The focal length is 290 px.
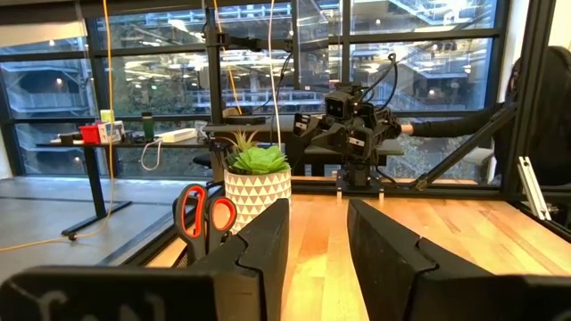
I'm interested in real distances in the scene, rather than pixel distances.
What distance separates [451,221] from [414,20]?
2919 mm

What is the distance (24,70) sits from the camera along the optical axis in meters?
3.486

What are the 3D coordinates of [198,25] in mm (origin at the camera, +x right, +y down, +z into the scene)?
(-972, -1500, 3110)

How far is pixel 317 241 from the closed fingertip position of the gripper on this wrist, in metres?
0.440

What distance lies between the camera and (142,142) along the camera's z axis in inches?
82.43

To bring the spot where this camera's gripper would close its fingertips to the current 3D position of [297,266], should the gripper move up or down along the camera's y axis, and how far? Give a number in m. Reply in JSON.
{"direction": "down", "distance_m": 0.142}

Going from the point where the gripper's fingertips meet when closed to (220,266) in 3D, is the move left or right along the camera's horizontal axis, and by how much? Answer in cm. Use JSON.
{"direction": "left", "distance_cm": 2.4}

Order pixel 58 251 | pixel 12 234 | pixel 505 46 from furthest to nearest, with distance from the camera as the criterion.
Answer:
1. pixel 505 46
2. pixel 12 234
3. pixel 58 251

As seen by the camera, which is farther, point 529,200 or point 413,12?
point 413,12

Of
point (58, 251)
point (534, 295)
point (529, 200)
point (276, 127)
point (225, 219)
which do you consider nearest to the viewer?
point (534, 295)

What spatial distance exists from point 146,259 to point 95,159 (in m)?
2.563

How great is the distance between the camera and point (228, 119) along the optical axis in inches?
47.96

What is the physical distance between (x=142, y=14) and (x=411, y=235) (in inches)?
153.12

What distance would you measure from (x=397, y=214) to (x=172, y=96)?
321.6 centimetres

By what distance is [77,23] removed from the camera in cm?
308.5

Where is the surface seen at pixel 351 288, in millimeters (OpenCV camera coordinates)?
(87, 173, 398)

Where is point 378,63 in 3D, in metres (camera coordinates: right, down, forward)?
(0.950, -1.051, 3.023)

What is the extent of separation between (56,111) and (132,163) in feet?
3.712

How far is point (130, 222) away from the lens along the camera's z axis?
8.400ft

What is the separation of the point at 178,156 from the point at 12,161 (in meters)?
2.314

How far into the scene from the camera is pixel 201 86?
323.0 centimetres

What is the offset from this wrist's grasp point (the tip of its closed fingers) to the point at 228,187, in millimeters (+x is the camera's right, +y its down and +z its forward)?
(-120, 25, 425)

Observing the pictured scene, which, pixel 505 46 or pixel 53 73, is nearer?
pixel 505 46

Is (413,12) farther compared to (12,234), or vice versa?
(413,12)

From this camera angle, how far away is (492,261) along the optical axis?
452 millimetres

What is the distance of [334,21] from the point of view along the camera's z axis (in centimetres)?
302.3

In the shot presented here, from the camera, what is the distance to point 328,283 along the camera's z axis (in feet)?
1.339
